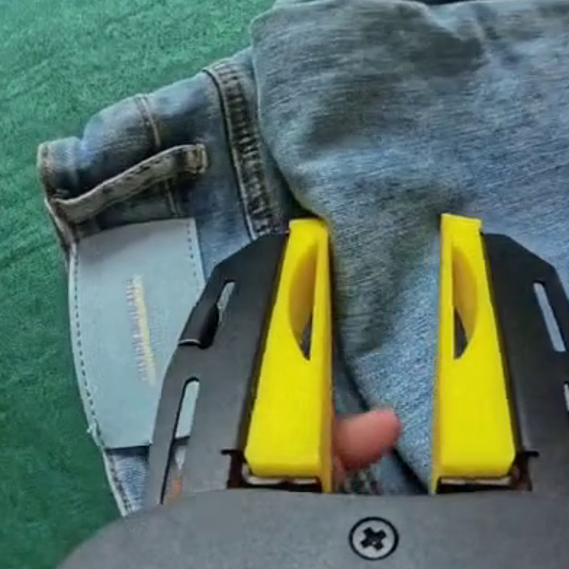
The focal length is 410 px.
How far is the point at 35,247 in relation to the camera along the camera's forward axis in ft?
0.868

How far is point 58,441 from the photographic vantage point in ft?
0.848

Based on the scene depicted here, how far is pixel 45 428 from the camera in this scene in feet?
0.848

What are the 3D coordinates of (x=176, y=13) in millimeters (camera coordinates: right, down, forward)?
(-96, -205, 278)

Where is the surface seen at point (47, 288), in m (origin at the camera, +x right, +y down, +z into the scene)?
(-0.163, 0.007, 0.263)

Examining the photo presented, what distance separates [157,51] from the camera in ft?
0.903

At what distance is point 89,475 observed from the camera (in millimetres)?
257

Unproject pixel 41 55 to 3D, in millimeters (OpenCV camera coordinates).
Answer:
(-205, -168, 271)

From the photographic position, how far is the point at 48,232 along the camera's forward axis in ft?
0.879

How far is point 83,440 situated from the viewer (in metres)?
0.258

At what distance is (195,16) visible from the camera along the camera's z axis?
27.8 cm

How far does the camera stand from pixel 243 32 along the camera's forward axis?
28.0cm
